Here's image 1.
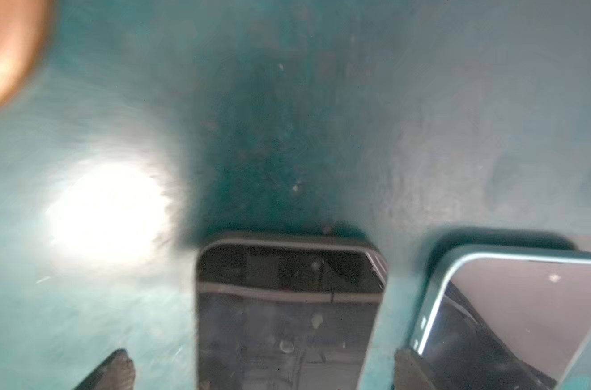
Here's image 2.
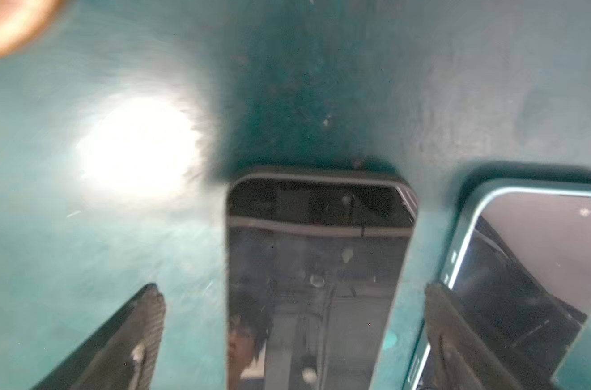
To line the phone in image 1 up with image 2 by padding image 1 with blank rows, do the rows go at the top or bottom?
bottom
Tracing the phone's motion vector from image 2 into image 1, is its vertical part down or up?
down
